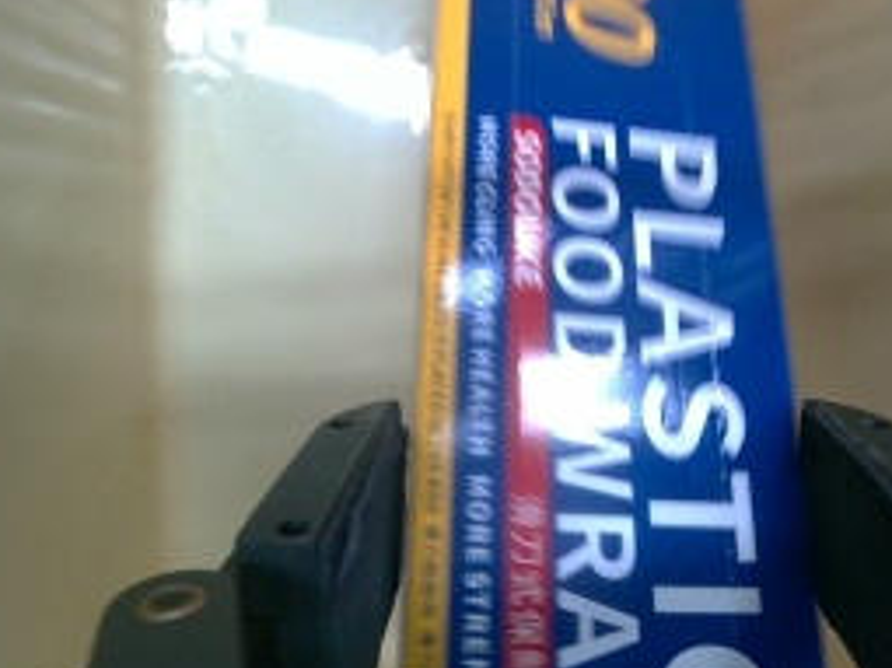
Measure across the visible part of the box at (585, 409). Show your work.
True span ≈ 4.8 cm
Edge pixels: (418, 409), (792, 409)
Span in the image = 792 − 418 = 374 px
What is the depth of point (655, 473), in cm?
9.2
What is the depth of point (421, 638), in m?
0.08
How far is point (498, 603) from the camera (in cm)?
8.5
